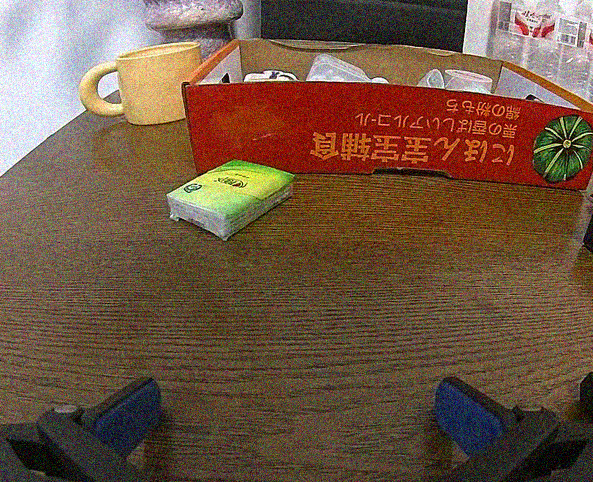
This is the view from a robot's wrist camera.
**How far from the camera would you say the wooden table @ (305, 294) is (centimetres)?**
19.9

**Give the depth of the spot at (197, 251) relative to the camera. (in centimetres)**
22.9

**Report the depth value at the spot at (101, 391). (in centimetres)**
15.1

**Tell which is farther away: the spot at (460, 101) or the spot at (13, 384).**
spot at (460, 101)

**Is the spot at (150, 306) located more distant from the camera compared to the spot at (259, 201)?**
No

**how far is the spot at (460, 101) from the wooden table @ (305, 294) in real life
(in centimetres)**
17.4

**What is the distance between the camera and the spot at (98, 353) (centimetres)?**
16.7

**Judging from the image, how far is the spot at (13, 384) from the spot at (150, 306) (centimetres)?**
7.5

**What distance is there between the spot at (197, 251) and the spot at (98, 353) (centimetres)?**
8.1

